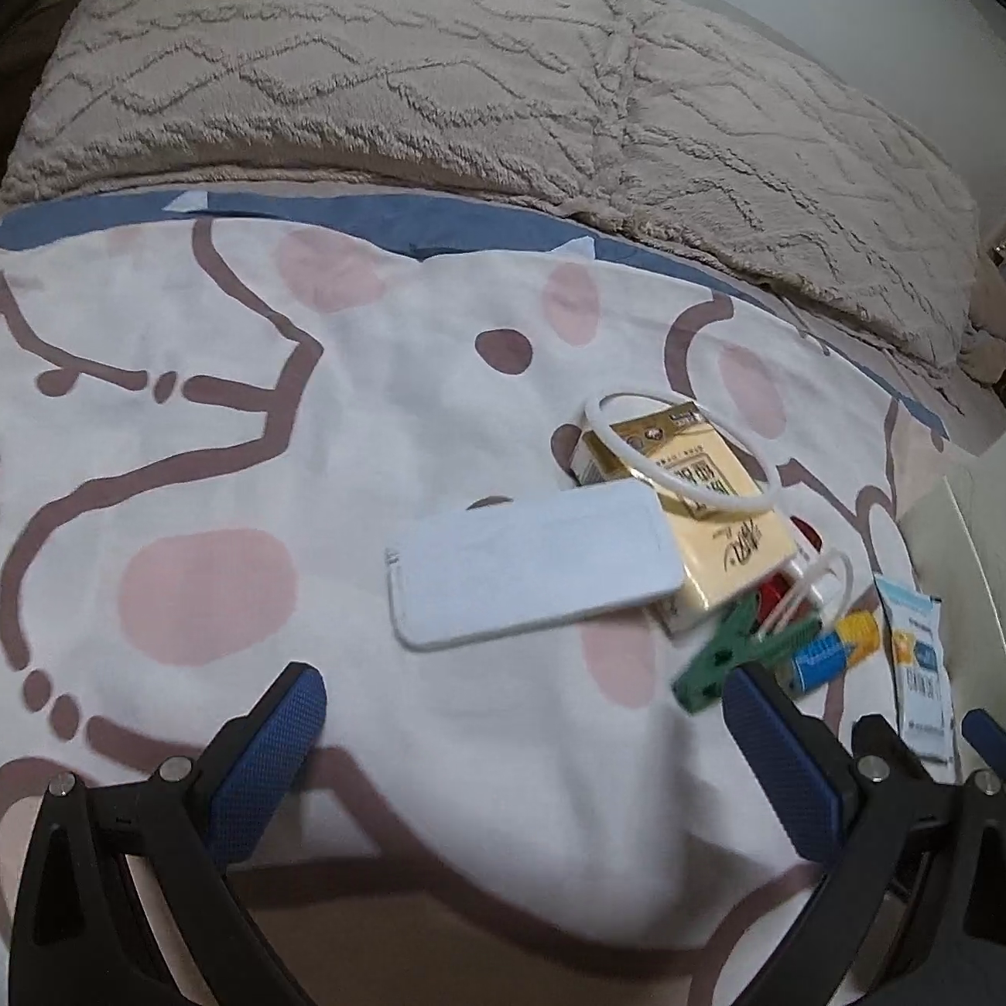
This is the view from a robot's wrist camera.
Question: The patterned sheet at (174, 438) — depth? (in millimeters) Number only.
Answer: 134

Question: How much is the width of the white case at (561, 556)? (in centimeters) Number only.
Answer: 3.8

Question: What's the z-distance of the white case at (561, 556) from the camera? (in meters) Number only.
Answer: 0.138

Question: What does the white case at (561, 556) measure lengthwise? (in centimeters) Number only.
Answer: 8.4

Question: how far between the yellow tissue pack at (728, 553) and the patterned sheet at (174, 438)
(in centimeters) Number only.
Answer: 19.4

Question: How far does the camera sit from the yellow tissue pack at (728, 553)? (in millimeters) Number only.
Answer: 143

